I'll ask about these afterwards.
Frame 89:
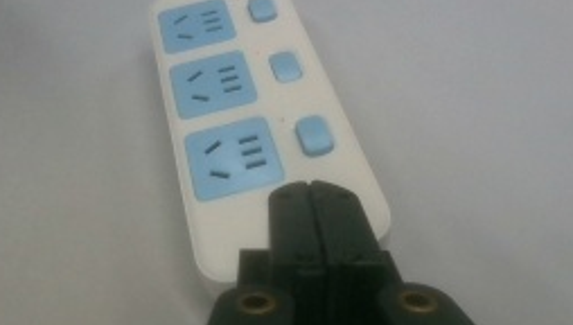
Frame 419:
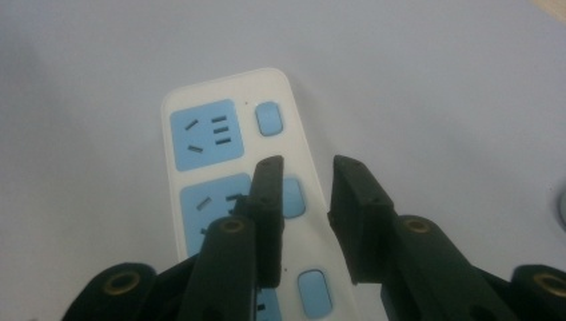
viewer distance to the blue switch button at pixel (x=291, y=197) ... 5.3 in.
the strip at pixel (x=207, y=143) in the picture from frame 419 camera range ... 5.7 in.
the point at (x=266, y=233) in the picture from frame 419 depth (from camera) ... 3.0 in.
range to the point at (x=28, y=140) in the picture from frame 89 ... 9.2 in.
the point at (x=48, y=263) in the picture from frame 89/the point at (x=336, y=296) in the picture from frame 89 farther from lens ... The point at (x=48, y=263) in the picture from frame 89.
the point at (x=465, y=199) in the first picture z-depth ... 8.6 in.
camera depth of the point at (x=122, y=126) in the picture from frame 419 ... 7.1 in.
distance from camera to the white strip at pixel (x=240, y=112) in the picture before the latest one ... 8.1 in.
